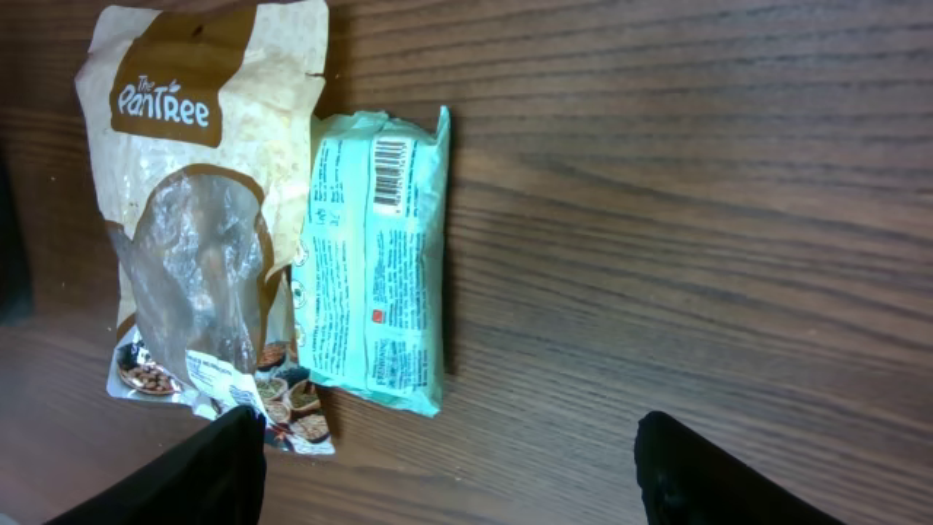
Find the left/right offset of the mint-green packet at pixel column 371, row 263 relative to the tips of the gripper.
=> 0.038 metres left, more or less.
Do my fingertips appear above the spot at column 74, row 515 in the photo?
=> Yes.
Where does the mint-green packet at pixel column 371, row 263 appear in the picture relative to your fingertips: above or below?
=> The mint-green packet at pixel column 371, row 263 appears above the fingertips in the picture.
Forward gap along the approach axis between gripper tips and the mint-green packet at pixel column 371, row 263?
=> Close to 0.102 metres.
